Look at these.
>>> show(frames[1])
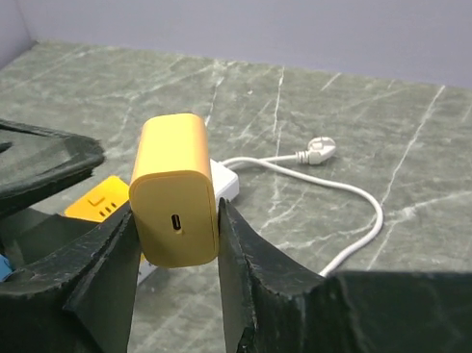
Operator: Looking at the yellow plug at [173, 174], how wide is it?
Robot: approximately 0.027 metres
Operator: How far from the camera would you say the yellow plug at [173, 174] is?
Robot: approximately 0.119 metres
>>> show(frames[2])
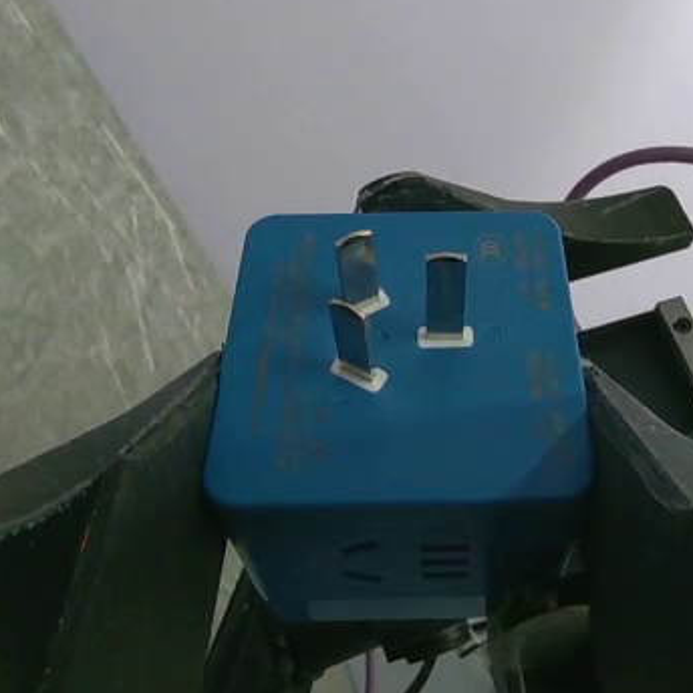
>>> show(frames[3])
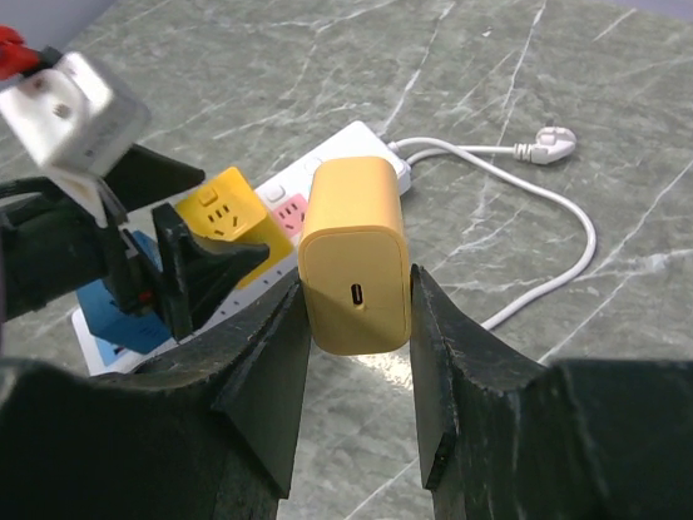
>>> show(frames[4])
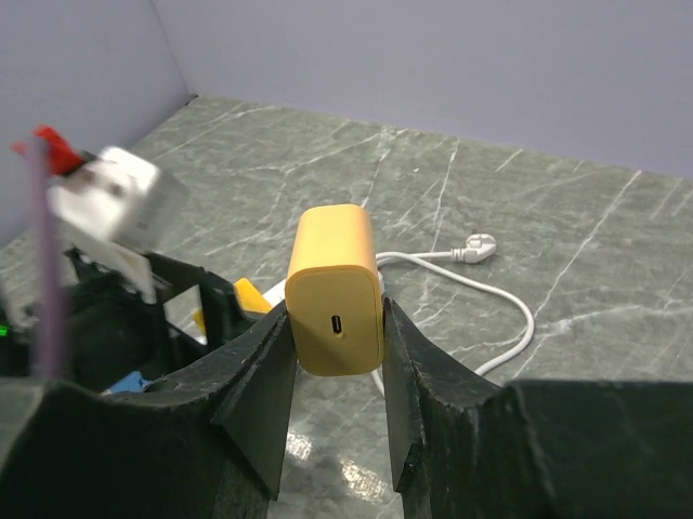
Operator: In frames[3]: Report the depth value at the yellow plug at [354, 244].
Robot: approximately 0.121 metres
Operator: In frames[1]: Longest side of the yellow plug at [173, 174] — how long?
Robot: approximately 0.060 metres
